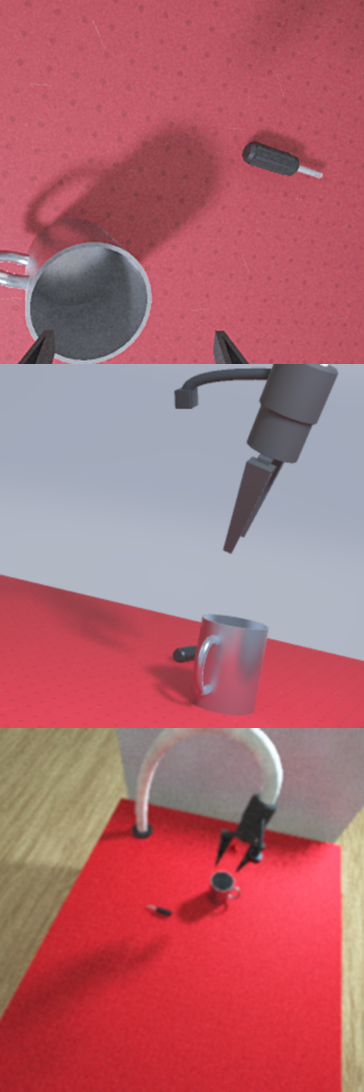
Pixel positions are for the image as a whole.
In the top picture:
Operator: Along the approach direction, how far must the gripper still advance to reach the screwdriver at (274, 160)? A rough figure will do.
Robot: 244 mm ahead.
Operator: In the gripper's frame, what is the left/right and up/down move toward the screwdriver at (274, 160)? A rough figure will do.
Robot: Correction is 140 mm to the right and 16 mm up.
